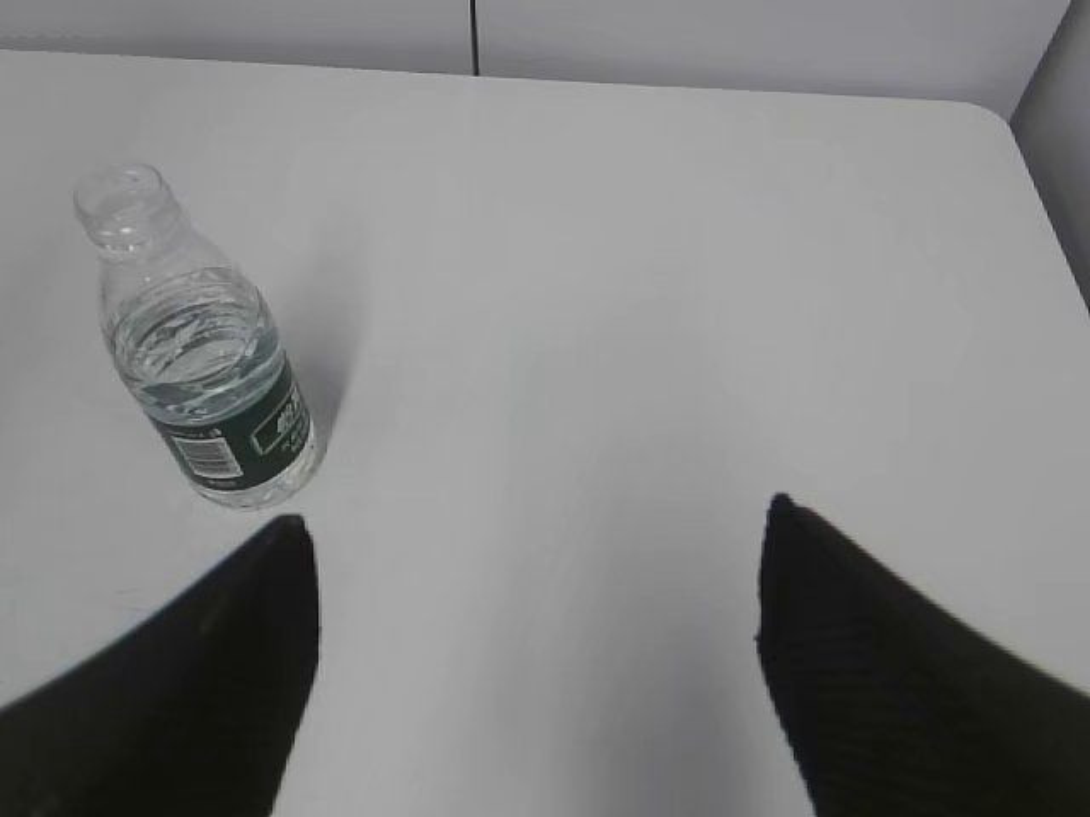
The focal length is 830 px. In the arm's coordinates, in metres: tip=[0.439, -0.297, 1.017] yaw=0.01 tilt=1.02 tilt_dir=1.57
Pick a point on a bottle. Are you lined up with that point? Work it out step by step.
Bottle: at (195, 351)
Where the gripper would land, going straight down: (523, 799)
Error right in the image ≈ -0.124 m
Error up in the image ≈ 0.138 m
Image right, in the arm's axes = (cos(yaw), sin(yaw)) = (cos(0.01), sin(0.01)) = (1.000, 0.010)
Image up, in the arm's axes = (-sin(yaw), cos(yaw)) = (-0.010, 1.000)
Move = error right * image right + error up * image up = -0.124 * (1.000, 0.010) + 0.138 * (-0.010, 1.000) = (-0.125, 0.137) m
New position = tip + move = (0.439, -0.297) + (-0.125, 0.137) = (0.314, -0.160) m
Length of the move = sqrt((-0.125)^2 + 0.137^2) = 0.185 m
Lined up (within 0.02 m)? 0.185 >= 0.02, so no
